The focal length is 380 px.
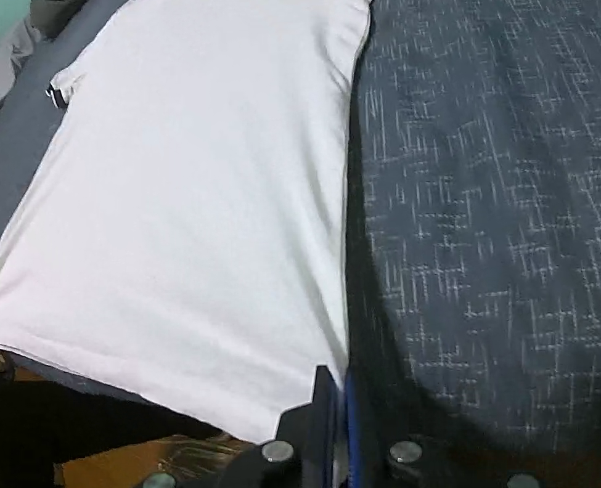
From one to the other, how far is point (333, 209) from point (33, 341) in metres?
0.296

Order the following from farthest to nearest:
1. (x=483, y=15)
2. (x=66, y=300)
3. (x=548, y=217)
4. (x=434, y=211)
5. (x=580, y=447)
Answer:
(x=66, y=300), (x=483, y=15), (x=434, y=211), (x=548, y=217), (x=580, y=447)

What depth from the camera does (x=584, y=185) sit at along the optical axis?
0.397 ft

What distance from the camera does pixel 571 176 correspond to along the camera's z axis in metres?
0.125

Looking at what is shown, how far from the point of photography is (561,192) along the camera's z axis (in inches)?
4.91

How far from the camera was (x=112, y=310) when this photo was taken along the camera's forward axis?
226 mm

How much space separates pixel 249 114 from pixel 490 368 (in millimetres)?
202

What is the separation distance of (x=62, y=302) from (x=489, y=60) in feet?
1.129

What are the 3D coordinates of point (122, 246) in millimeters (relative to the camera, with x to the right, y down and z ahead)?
(-126, -1, 249)

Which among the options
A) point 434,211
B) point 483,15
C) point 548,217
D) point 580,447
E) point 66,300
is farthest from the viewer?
point 66,300

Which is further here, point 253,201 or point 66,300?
point 66,300

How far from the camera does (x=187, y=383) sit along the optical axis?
17.5 centimetres

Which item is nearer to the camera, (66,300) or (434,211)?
(434,211)

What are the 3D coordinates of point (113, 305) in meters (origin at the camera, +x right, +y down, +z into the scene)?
(-0.124, 0.038, 0.227)

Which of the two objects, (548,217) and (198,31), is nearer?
(548,217)

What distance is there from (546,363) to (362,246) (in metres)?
0.089

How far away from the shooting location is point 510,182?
0.138 metres

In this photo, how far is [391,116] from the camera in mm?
184

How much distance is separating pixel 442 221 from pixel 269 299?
8.2 centimetres

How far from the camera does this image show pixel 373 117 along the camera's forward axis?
19.0cm

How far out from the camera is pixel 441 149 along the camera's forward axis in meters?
0.161

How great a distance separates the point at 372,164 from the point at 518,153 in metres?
0.068

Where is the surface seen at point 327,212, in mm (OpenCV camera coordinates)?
(12, -14, 168)
